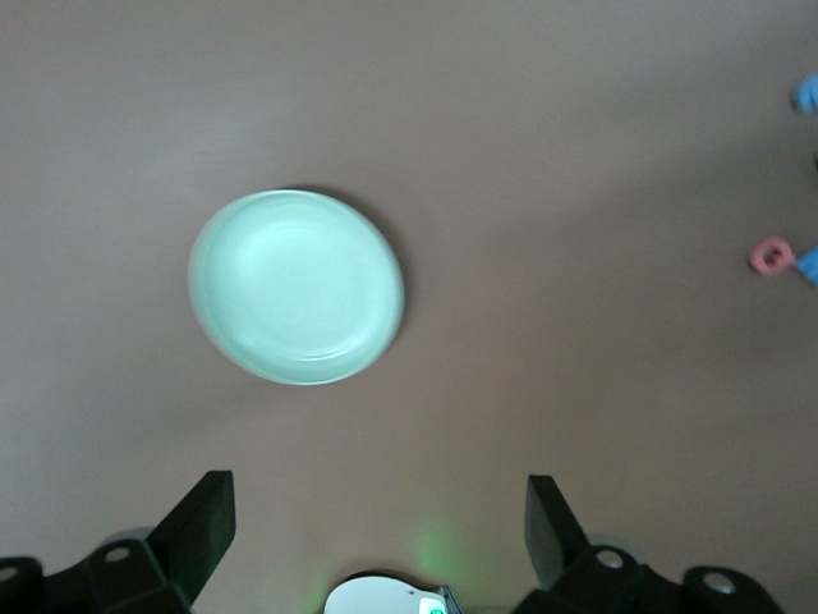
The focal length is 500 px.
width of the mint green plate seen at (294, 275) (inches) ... 8.2
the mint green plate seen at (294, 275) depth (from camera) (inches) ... 19.4
